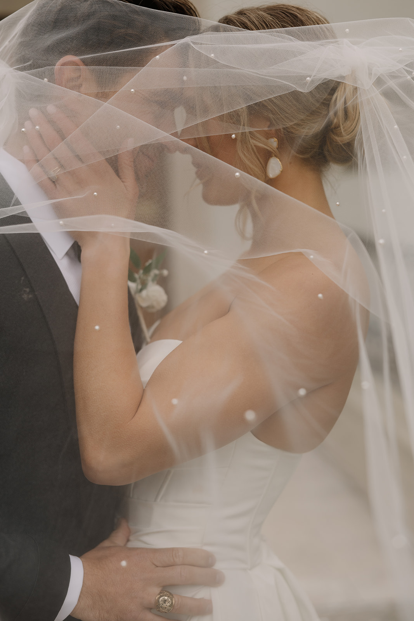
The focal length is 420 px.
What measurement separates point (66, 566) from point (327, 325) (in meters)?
0.52

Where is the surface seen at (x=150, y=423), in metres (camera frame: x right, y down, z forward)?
(-0.08, 0.16, 0.59)

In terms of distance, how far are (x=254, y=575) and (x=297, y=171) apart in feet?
2.16

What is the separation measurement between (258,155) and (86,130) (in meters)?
0.27

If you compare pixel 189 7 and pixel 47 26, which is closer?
pixel 47 26

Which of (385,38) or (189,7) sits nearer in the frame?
(385,38)

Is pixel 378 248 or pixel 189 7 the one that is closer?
pixel 378 248

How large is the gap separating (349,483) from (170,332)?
41cm

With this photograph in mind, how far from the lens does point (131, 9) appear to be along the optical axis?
0.66 m

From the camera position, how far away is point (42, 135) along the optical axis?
2.03 ft

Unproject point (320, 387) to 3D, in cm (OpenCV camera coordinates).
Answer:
(18, 12, 65)

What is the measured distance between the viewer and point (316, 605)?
2.01ft

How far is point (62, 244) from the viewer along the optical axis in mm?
700

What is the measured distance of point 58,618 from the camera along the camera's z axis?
61 cm

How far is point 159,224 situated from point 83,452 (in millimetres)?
360

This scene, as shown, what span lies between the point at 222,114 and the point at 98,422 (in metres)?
0.49

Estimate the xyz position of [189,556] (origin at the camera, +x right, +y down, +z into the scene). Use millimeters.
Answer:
(-27, 386, 658)

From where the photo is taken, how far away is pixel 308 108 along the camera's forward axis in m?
0.65

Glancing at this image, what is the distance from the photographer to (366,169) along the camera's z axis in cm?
66

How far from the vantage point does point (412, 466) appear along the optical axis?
0.60 m

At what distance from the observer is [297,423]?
65 cm
